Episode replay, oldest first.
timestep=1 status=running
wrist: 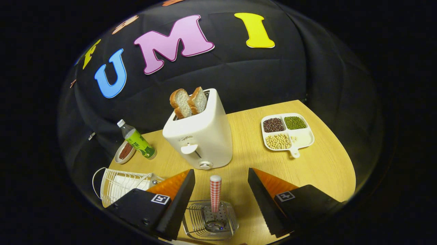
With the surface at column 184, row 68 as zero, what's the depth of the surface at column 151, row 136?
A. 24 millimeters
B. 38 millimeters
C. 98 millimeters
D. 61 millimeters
C. 98 millimeters
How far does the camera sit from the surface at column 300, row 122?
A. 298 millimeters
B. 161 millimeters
A. 298 millimeters
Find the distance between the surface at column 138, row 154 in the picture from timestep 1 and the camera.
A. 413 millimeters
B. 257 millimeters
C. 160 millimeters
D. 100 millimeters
A. 413 millimeters
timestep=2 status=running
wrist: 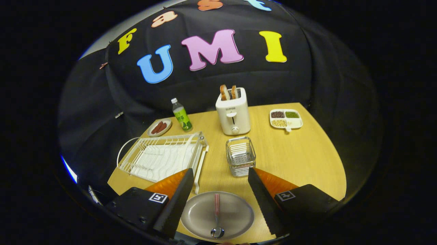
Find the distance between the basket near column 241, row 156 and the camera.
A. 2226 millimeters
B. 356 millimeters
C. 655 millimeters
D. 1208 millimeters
B. 356 millimeters
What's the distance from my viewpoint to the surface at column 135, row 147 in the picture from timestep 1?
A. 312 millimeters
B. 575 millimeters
A. 312 millimeters
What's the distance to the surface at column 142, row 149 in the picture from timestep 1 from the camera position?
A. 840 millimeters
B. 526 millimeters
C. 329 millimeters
C. 329 millimeters
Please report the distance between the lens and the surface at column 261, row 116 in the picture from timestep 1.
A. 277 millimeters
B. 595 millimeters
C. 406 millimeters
C. 406 millimeters
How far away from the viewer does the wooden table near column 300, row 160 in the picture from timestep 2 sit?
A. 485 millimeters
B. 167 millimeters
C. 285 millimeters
C. 285 millimeters
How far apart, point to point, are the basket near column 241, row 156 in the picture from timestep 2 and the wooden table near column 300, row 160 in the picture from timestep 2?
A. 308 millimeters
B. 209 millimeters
B. 209 millimeters
